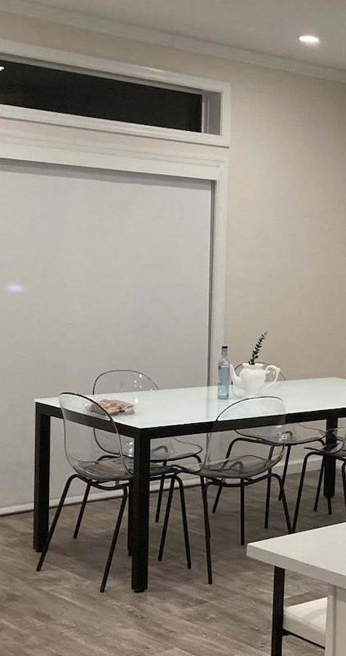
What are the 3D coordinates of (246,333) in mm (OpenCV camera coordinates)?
(496, 39, 7070)

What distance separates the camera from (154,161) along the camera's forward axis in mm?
6434

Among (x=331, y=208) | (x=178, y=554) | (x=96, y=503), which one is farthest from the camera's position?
(x=331, y=208)

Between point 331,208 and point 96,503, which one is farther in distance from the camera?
point 331,208

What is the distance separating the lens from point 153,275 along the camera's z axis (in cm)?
656

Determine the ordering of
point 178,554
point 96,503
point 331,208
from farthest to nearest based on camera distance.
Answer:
point 331,208, point 96,503, point 178,554

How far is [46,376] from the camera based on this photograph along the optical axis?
19.9ft

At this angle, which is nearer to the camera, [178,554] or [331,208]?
[178,554]

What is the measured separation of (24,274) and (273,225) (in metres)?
2.03

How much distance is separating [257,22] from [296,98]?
1.41 metres

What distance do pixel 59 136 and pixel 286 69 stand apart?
193 cm

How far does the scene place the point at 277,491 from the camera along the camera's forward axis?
6.81m

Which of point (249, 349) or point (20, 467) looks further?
point (249, 349)

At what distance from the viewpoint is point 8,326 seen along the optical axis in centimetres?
587

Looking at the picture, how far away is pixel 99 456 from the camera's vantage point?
5041mm

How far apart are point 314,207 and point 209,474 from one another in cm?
311

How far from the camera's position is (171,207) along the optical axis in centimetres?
663

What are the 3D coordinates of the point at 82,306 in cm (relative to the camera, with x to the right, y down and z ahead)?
(-54, -12, 620)

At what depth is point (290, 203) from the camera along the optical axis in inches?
287

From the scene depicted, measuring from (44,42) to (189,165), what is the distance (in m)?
1.25

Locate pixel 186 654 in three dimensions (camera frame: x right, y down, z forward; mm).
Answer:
(51, 1236, 3909)

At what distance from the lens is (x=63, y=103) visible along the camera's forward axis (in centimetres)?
604

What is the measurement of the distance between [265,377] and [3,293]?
5.01ft
